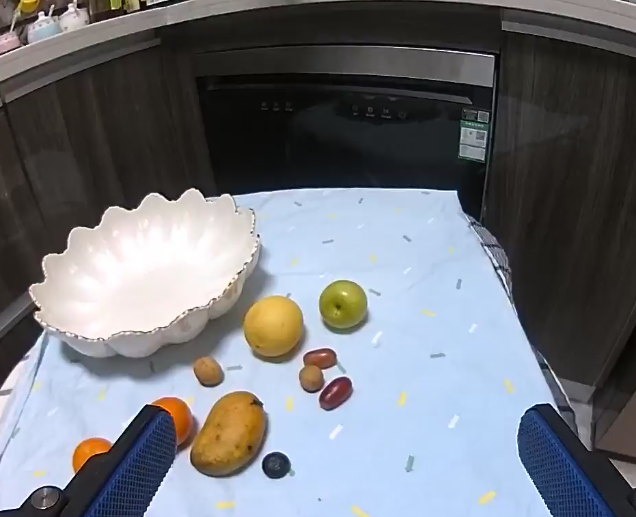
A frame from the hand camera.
the point at x=22, y=397 depth estimate - 359 mm
the point at x=606, y=350 depth estimate - 666 mm
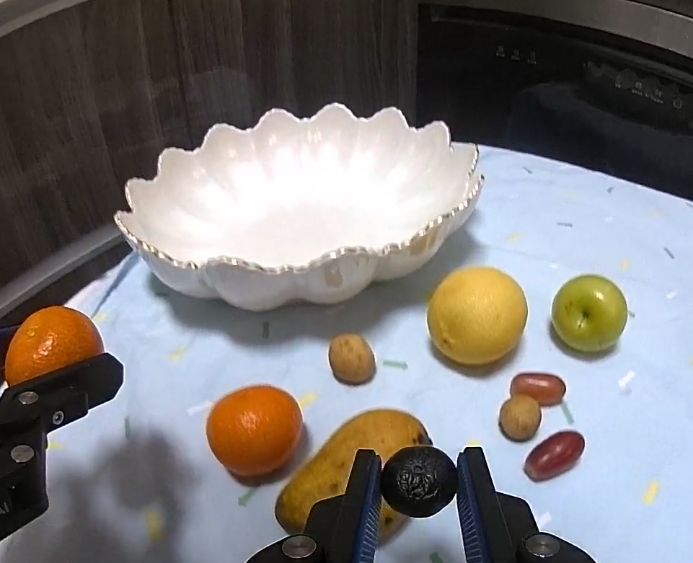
the point at x=177, y=369 depth estimate - 263 mm
the point at x=562, y=393 depth estimate - 212 mm
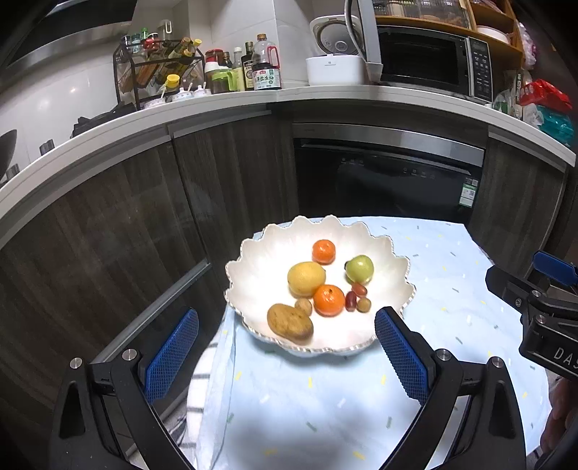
the point at x=395, y=80 depth estimate - 529 mm
the point at x=128, y=233 depth estimate - 347 mm
